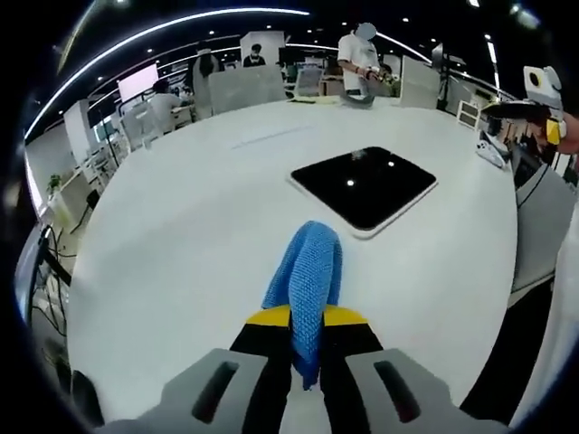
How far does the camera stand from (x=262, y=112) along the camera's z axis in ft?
2.357

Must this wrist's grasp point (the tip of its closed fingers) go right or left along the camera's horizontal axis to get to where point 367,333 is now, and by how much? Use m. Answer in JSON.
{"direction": "right", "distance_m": 0.032}

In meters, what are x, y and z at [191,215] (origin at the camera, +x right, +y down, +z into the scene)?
(-0.160, -0.008, 0.247)

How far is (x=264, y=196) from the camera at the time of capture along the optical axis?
26.7cm

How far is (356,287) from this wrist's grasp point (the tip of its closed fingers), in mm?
67

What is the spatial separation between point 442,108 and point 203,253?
94.32 inches

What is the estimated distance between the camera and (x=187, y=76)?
1.460 metres

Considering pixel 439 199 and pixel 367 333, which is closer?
pixel 367 333

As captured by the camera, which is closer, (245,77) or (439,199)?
(439,199)

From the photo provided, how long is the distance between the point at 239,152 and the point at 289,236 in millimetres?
282

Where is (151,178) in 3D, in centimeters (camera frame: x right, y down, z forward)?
(-37.3, -10.7, 36.1)

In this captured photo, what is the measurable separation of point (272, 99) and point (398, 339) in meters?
1.274

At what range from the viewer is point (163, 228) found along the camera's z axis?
231mm

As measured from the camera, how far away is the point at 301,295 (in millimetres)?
100

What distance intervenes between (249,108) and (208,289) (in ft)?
3.239

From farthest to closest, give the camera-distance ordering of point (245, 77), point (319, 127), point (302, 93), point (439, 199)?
point (302, 93) → point (245, 77) → point (319, 127) → point (439, 199)

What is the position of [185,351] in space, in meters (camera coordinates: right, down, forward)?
(-0.103, 0.116, 0.117)

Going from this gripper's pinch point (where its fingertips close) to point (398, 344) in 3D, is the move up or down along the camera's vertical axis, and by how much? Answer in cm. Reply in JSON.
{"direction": "down", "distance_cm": 5.2}

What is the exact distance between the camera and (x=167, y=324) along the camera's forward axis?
0.439 ft

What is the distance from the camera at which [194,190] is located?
0.296m

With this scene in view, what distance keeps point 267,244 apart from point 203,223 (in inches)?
3.99

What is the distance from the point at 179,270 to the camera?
0.591ft

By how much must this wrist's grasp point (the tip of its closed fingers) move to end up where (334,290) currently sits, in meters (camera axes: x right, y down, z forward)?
(0.026, -0.002, 0.001)

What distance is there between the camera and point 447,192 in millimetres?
265

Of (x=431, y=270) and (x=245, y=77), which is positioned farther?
(x=245, y=77)

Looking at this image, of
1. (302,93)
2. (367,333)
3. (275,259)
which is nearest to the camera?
(367,333)

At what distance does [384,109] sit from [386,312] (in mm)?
959
